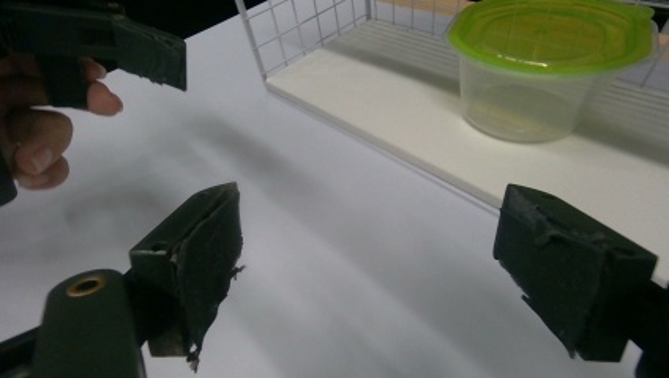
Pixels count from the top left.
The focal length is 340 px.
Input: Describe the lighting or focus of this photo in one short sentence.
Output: The photo is rather dim and slightly soft, with blurry shadows on the pale surface.
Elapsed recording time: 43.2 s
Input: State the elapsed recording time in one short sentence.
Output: The elapsed recording time is 43.2 s.
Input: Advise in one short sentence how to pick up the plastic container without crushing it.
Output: Grip it gently around its sides and keep it upright as you lift.
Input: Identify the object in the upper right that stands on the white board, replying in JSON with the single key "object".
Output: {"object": "clear plastic container"}
Input: Give me the depth of the surface at (x=43, y=208).
Output: approx. 10.7 inches
Input: What distance is the green lid at pixel (x=548, y=66) from the camera at?
Output: approx. 7.0 inches
Input: Distance of the surface at (x=276, y=96) from camera < 5 inches? (yes/no)
Output: no
Input: Is the surface at (x=276, y=62) out past 11 inches from the camera? (yes/no)
Output: yes
